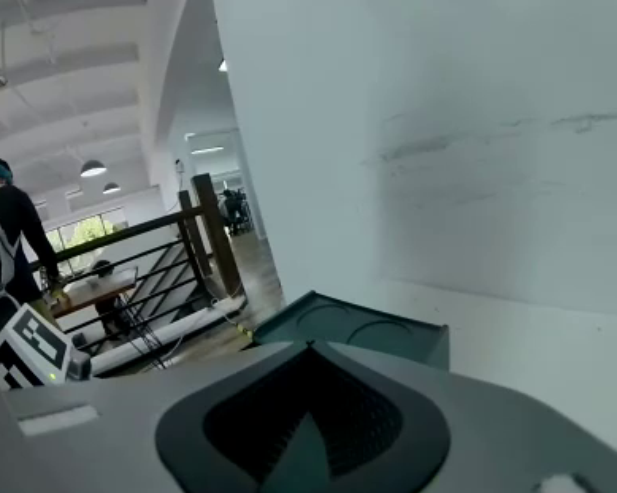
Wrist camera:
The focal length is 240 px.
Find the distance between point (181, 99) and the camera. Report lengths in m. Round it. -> 2.0
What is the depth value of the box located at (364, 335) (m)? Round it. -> 0.3
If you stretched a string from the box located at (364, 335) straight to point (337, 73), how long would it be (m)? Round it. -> 0.5
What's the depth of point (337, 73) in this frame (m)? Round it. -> 0.4
